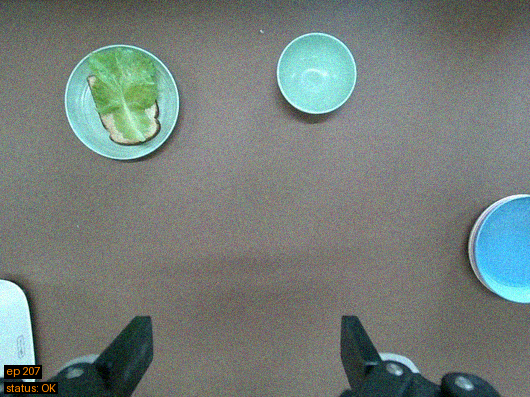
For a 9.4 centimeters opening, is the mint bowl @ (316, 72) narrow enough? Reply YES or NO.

NO.

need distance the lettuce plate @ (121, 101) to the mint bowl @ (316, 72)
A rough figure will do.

35 centimeters.

